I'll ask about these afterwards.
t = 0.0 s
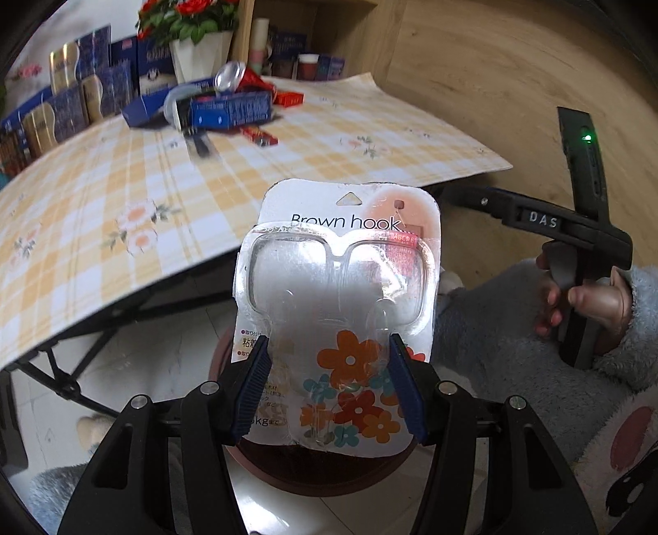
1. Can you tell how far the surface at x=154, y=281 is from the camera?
About 0.132 m
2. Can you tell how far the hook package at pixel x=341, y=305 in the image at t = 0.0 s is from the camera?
About 0.121 m
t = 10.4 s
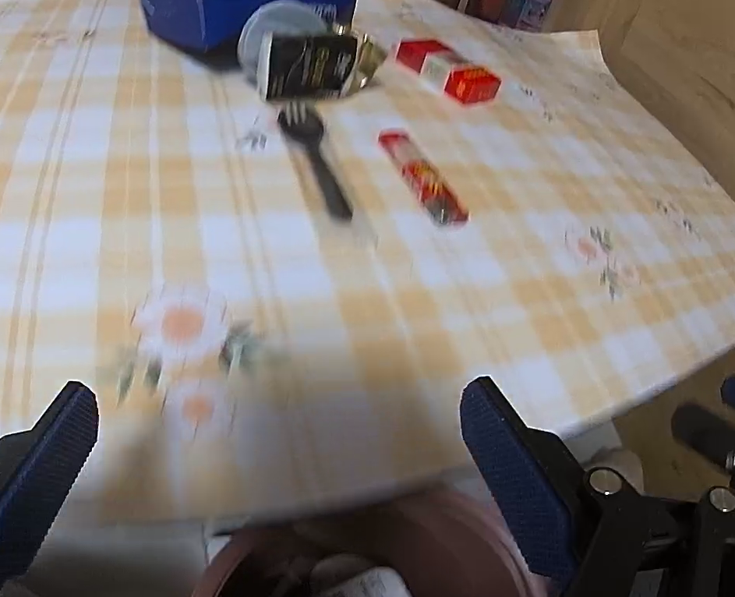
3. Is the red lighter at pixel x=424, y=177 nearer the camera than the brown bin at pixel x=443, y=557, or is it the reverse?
The red lighter
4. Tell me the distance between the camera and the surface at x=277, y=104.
About 0.307 m
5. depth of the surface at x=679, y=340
About 0.288 m
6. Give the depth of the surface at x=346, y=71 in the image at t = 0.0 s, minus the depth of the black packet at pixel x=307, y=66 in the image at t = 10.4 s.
0.410 m
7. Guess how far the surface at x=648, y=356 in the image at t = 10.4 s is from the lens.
About 0.266 m
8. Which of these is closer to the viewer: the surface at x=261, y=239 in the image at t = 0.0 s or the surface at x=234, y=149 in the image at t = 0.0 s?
The surface at x=261, y=239 in the image at t = 0.0 s
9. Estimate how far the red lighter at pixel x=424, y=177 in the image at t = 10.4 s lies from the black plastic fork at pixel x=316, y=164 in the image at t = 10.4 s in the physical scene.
About 0.070 m
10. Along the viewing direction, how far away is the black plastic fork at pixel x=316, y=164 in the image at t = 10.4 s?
About 0.274 m
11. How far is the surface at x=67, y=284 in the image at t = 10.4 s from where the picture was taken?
About 0.175 m
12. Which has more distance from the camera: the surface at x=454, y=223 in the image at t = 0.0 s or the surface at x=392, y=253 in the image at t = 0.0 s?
The surface at x=454, y=223 in the image at t = 0.0 s
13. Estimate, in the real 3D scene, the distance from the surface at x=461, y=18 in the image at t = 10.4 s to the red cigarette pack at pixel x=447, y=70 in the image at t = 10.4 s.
About 0.286 m
